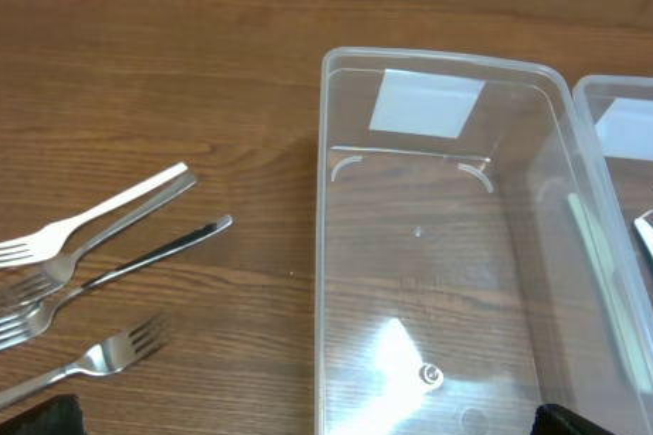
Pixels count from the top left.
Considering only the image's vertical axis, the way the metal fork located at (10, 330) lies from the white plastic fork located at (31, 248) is down.
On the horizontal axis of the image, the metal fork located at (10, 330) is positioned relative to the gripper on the left.
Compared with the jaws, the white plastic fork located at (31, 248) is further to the left in the image.
